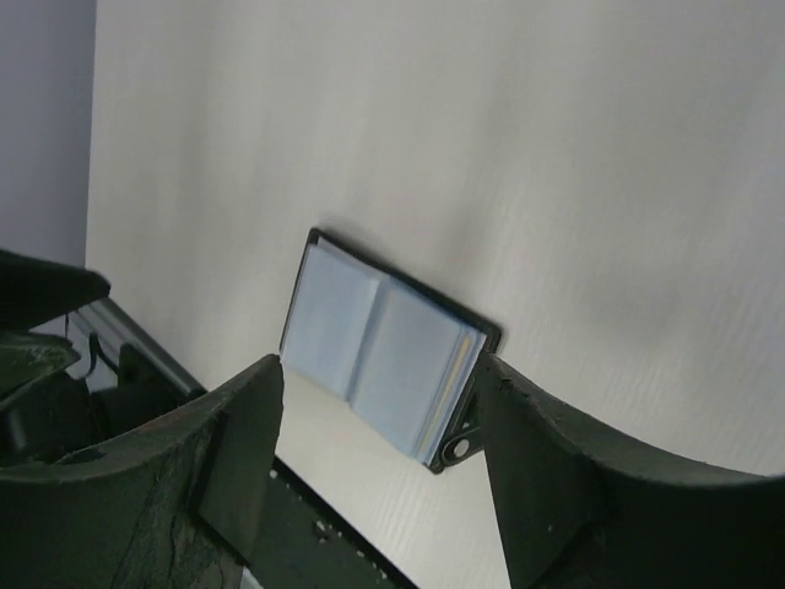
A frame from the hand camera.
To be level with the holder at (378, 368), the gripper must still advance 3.4 inches.
